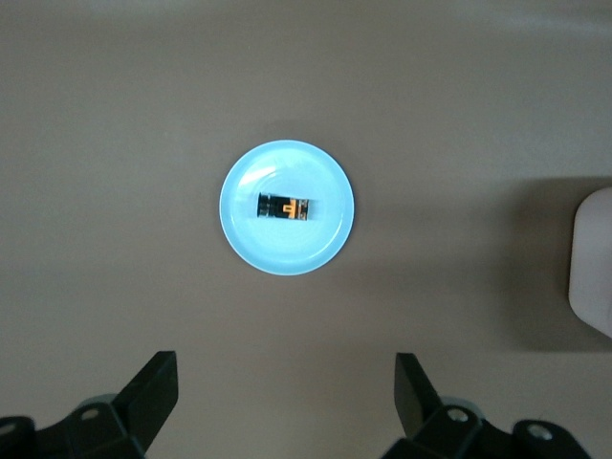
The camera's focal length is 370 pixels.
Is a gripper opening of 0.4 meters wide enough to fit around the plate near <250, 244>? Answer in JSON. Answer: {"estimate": true}
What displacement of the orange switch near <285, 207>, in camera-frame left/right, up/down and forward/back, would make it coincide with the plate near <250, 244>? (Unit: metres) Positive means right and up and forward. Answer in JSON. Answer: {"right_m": -0.053, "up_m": -0.050, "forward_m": 0.041}
